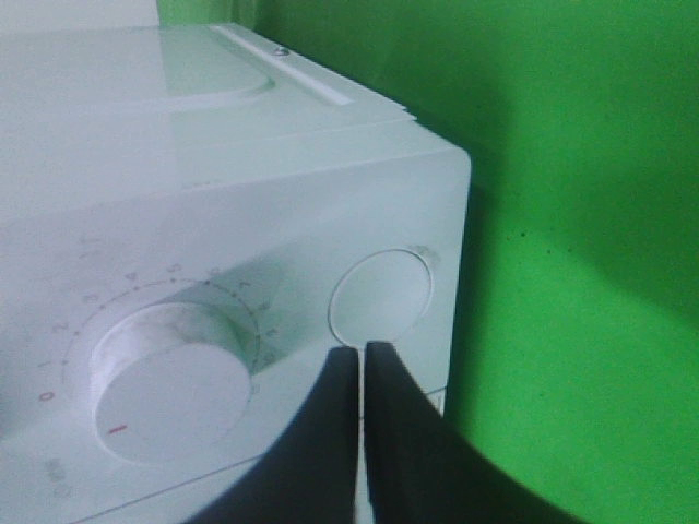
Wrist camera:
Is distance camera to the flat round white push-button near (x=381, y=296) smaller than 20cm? Yes.
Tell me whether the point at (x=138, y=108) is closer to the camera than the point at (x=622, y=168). No.
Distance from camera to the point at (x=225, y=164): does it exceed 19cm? No.
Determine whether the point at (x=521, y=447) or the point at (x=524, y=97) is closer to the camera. The point at (x=524, y=97).
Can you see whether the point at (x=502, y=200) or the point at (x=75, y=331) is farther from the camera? The point at (x=502, y=200).
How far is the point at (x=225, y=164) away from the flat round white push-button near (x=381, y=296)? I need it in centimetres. Approximately 5.6cm.
